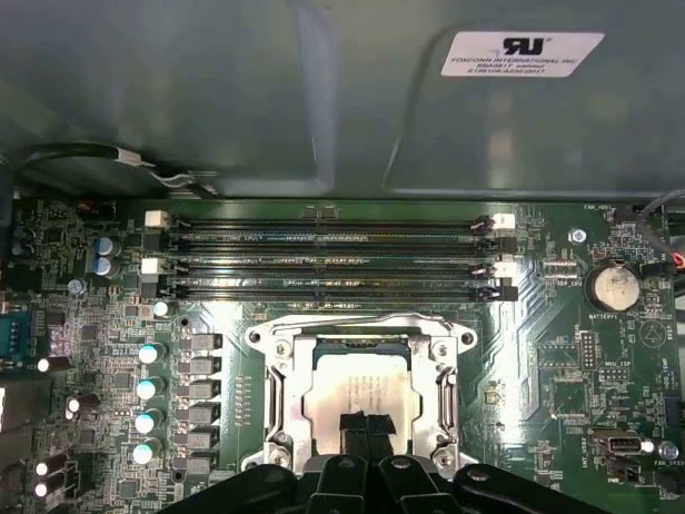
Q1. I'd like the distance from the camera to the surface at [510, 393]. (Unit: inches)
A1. Approximately 7.7 in.

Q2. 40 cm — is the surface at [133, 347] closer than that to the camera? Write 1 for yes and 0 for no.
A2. 1

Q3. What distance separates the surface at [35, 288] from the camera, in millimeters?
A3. Approximately 196 mm.

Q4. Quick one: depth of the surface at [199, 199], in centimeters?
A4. Approximately 20.5 cm.

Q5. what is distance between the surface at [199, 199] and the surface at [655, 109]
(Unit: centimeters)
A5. Approximately 17.5 cm.

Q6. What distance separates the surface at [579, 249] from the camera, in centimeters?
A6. Approximately 20.4 cm.

